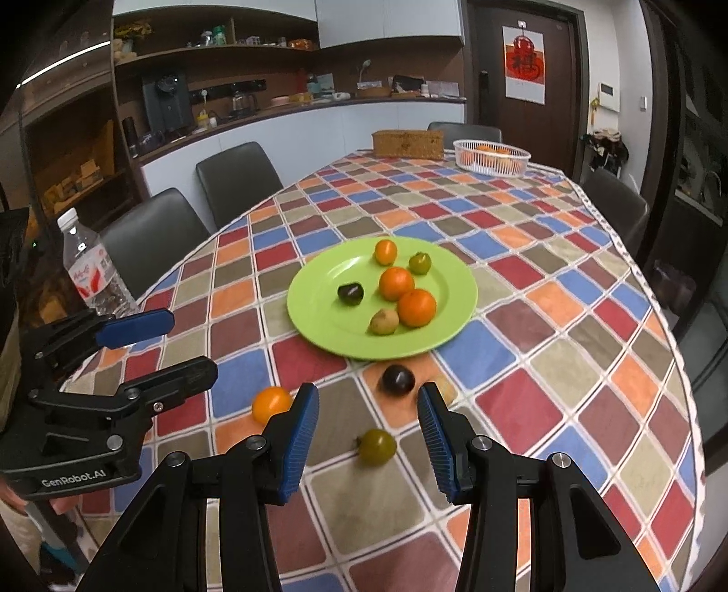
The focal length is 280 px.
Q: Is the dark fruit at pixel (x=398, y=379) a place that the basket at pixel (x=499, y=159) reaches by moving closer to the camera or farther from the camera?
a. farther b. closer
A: b
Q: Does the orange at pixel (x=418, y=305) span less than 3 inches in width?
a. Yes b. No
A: a
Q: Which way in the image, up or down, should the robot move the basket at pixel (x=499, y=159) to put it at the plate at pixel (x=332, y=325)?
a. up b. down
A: b
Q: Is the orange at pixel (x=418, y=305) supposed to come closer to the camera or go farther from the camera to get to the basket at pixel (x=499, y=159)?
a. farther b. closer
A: a
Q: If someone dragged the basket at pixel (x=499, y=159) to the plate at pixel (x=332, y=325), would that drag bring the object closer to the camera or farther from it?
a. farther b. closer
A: b
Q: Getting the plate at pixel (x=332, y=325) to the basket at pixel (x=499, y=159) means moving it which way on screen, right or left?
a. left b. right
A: b
